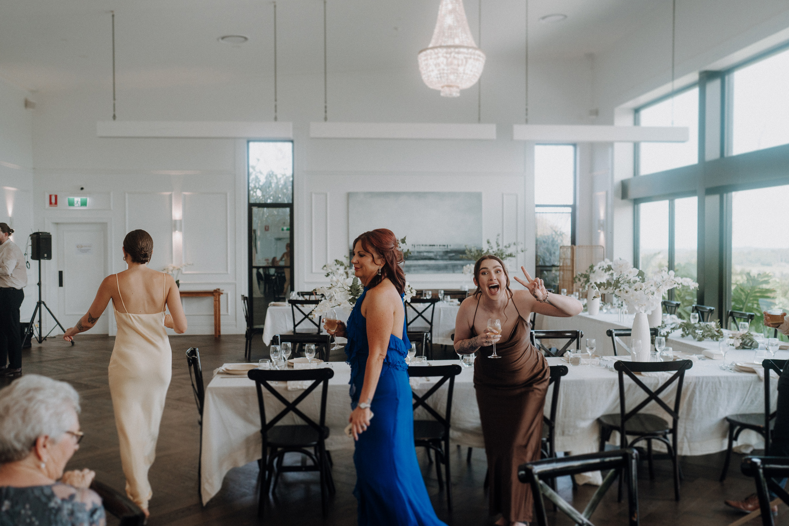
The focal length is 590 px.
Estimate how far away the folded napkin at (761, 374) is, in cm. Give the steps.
Endpoints: (753, 368), (779, 376)
Real size ≈ 18.3 cm
Size in the image = sqrt((779 - 753)^2 + (376 - 368)^2) = 27 px
Depth = focal length * real size / size in the image = 590 * 18.3 / 27 = 399.9 cm
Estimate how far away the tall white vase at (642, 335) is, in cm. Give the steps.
Endpoints: (639, 312), (641, 361)
Real size ≈ 37.4 cm
Size in the image = sqrt((641 - 639)^2 + (361 - 312)^2) = 49 px
Depth = focal length * real size / size in the image = 590 * 37.4 / 49 = 450.3 cm
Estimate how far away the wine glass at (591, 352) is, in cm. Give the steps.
Endpoints: (590, 338), (594, 364)
Real size ≈ 19.1 cm
Size in the image = sqrt((594 - 590)^2 + (364 - 338)^2) = 26 px
Depth = focal length * real size / size in the image = 590 * 19.1 / 26 = 433.4 cm
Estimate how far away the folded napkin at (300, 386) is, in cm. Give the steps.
Endpoints: (286, 383), (313, 382)
Real size ≈ 16.6 cm
Size in the image = sqrt((313 - 286)^2 + (383 - 382)^2) = 27 px
Depth = focal length * real size / size in the image = 590 * 16.6 / 27 = 362.7 cm
